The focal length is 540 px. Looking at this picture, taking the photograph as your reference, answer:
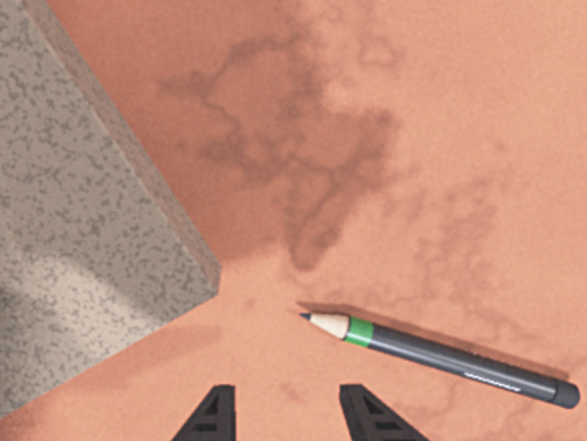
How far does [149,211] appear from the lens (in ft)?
0.497

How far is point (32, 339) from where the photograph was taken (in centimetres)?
15.9

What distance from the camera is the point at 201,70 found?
0.167m

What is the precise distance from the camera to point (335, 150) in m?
0.178

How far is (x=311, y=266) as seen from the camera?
18.8cm

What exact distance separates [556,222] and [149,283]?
13.4cm

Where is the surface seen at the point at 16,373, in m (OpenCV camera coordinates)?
(-0.088, 0.049, 0.162)

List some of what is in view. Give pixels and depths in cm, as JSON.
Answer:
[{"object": "pen", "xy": [448, 359], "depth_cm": 19.2}]

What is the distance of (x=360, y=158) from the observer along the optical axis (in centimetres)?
17.9

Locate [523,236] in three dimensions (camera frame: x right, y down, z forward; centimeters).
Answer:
(7.5, 0.5, 19.1)

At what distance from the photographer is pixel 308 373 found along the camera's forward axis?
19.9 cm

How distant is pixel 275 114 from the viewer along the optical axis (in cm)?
17.3

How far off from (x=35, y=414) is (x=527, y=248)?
0.187m
